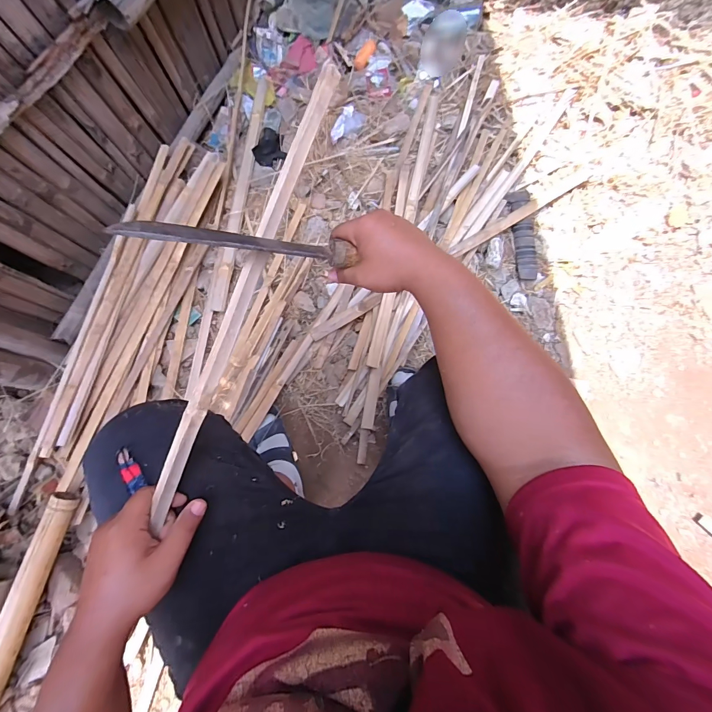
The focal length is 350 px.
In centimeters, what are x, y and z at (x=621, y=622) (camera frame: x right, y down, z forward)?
(15.4, 15.5, 20.3)

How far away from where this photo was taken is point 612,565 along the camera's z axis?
0.739ft

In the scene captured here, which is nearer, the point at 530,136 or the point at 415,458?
the point at 415,458

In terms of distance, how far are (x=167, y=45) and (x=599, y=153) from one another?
44.44 inches

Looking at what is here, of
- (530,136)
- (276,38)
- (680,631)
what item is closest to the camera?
(680,631)

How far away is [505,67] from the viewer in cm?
103.0

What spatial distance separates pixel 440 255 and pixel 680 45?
136.3 cm

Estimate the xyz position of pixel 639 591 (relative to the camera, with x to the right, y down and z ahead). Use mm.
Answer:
(173, 143, 212)

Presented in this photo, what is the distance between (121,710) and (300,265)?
77.7cm

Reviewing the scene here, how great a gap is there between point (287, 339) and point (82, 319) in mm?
453

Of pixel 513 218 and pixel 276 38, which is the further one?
pixel 276 38

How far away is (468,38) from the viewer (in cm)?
107.2

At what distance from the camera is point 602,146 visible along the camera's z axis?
909 mm

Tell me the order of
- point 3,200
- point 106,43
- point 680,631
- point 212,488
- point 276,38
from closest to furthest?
point 680,631
point 212,488
point 3,200
point 106,43
point 276,38

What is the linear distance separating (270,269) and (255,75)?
0.64 m

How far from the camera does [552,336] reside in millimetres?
823

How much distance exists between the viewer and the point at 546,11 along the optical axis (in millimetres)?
1066

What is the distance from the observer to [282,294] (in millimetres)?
855

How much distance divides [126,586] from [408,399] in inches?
13.41

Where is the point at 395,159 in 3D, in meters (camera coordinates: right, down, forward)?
(0.106, -0.529, 0.942)

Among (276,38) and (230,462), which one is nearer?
(230,462)

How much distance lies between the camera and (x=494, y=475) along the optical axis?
32.4 centimetres

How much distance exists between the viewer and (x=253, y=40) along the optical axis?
3.435ft
